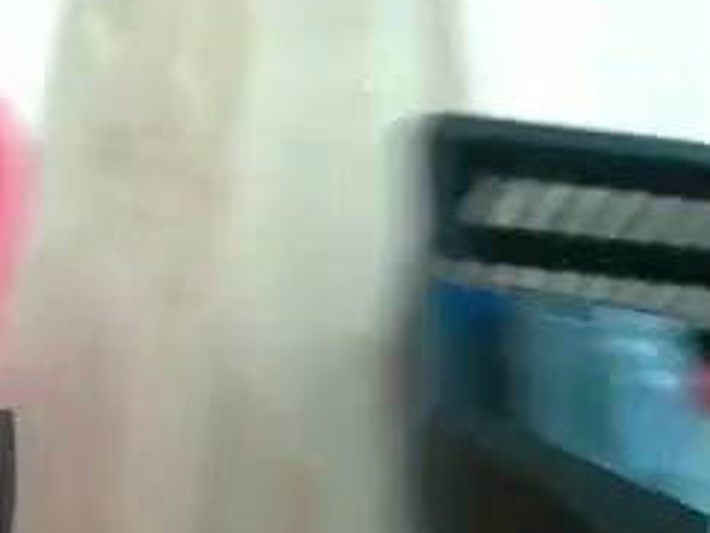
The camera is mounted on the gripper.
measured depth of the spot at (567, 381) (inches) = 7.4
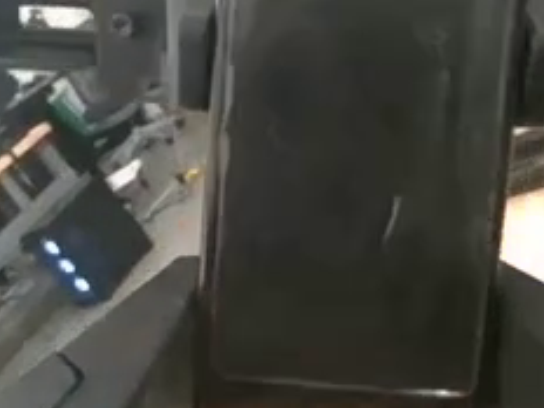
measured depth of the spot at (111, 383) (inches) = 2.7
